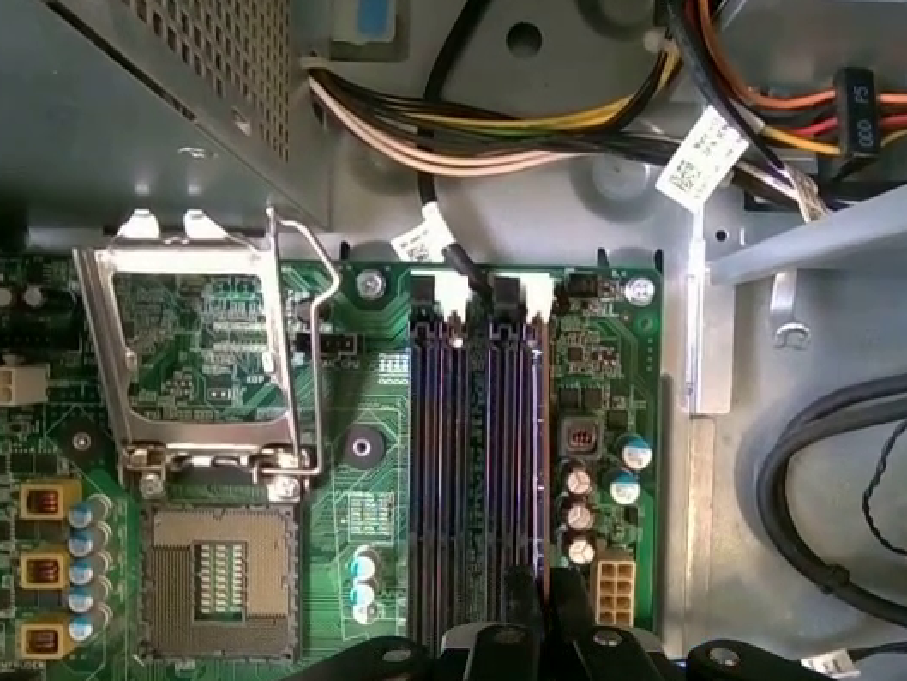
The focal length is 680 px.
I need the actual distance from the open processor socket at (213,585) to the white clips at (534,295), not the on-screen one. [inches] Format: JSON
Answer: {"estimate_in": 4.6}
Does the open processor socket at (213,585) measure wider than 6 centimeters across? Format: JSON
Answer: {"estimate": false}
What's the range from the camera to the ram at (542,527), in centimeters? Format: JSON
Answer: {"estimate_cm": 17.1}
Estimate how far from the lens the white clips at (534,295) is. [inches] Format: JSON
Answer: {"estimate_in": 6.5}
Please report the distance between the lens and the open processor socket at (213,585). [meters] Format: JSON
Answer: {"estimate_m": 0.182}
